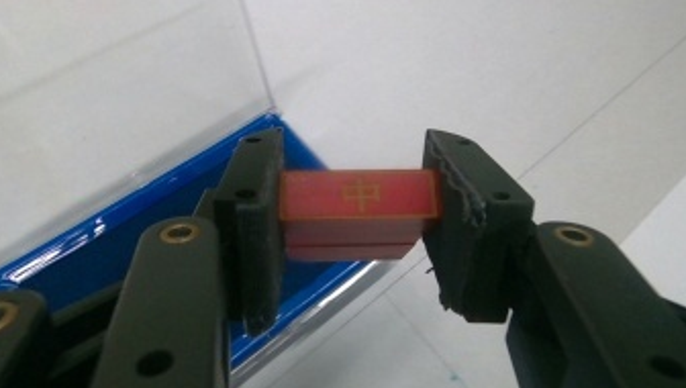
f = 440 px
How far away does point 584,195 sit from the point where this was shot, in cm?
21.9 cm

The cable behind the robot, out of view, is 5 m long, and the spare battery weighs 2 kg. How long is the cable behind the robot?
The cable is 5 m long.

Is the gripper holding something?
Yes, the gripper is holding an object between its two fingers.

What depth would a depth sensor at the camera report for the red block located at 360,213, in cm?
9.9 cm

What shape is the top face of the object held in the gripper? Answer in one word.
Rectangle

What is the true 3D distance from point 180,146 to the red block located at 360,213, in cm?
14.2 cm

Looking at this photo, is point 313,301 or point 180,146 farther from where the picture was taken?
Point 180,146

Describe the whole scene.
A dark two-fingered gripper is holding a small red block with a gold character on it. Behind it are a blue container with a shiny rim and clear plastic beside it. The surface around them is pale with thin lines across it.

